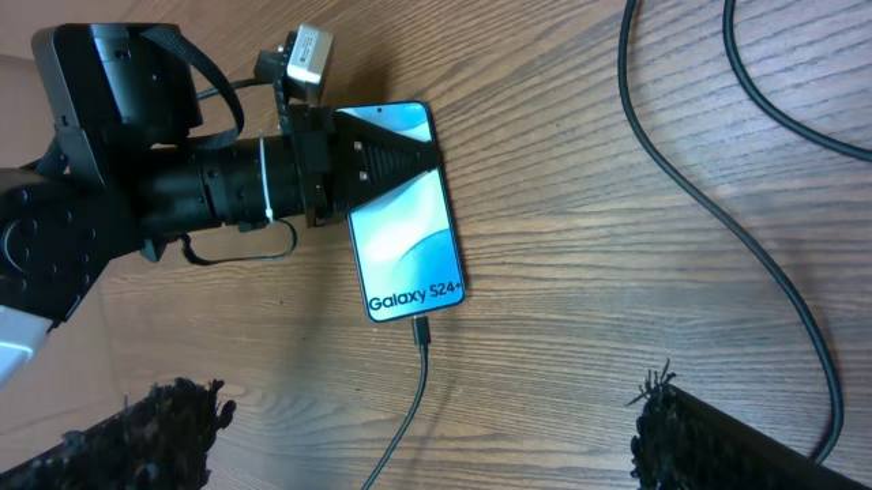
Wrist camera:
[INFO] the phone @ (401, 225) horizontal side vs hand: left
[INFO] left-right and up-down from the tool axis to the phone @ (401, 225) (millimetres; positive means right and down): (-25, 55)
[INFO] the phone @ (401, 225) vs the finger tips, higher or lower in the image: higher
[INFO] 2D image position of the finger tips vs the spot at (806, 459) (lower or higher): higher
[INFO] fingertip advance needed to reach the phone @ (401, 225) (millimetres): 237
